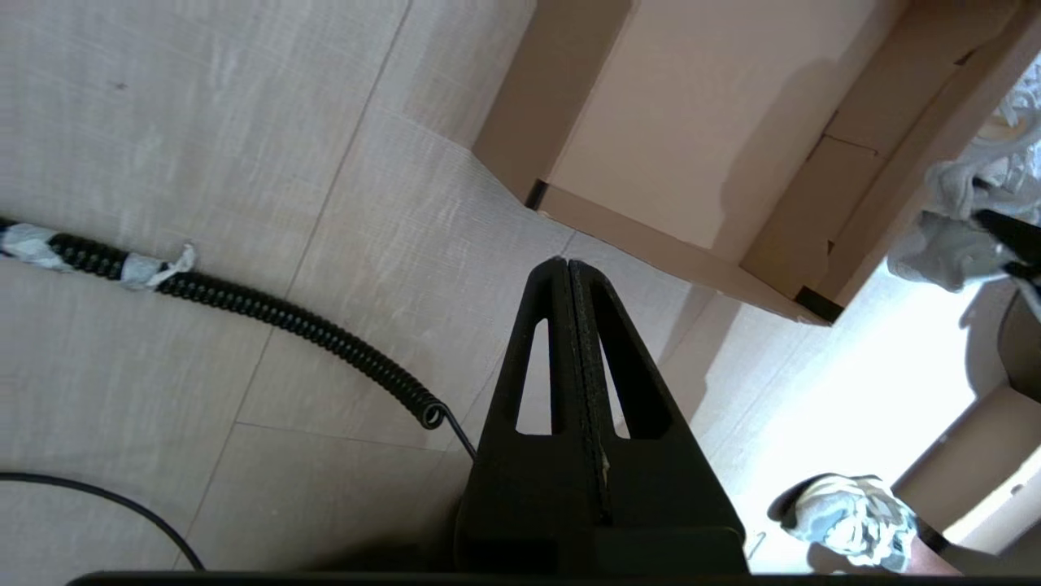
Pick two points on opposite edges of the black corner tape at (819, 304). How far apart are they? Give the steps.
Actual size ≈ 3.9 cm
Edges: (799, 292), (838, 316)
Size in pixels = sqrt((838 - 799)^2 + (316 - 292)^2) = 46 px
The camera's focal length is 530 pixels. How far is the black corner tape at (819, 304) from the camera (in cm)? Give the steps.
Depth = focal length * actual size / size in pixels = 530 * 3.9 / 46 = 44.9 cm
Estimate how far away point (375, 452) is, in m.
0.510
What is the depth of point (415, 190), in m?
0.394
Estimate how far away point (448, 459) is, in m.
0.554
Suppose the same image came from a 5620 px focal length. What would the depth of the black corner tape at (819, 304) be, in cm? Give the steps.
Depth = focal length * actual size / size in pixels = 5620 * 3.9 / 46 = 476.5 cm
